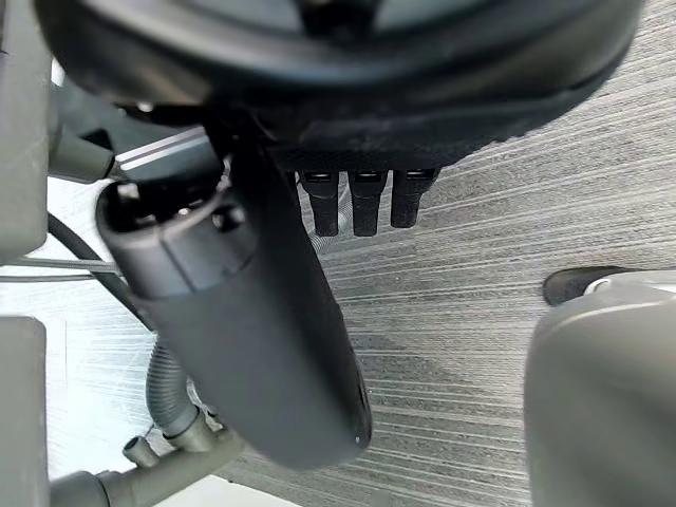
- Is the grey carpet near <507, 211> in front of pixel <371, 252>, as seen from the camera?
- yes
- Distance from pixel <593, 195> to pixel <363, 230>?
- about 20.0 inches
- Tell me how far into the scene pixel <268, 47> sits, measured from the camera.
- about 1.8 inches
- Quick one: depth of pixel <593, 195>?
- about 19.5 inches
